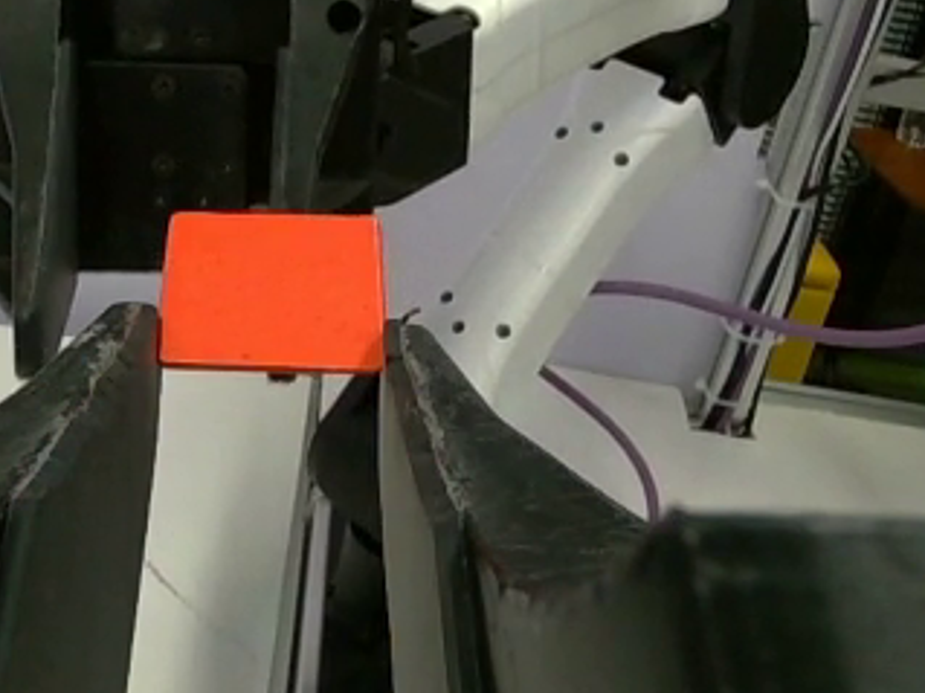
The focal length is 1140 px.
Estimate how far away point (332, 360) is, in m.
0.145
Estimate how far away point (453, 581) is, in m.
0.071
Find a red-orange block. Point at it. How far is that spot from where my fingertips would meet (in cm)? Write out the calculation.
Where the fingertips would meet: pixel (266, 347), depth ≈ 14.9 cm
Red-orange block: pixel (271, 294), depth ≈ 15.2 cm
Forward = object depth - fingertip depth = 15.2 - 14.9 = 0.3 cm
Right of the fingertips ≈ 0.0 cm
Down from the fingertips ≈ -0.7 cm
Distance = √(forward² + right² + down²) = √(0.3² + 0.0² + (-0.7)²) = 0.8 cm
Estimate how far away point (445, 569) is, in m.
0.075
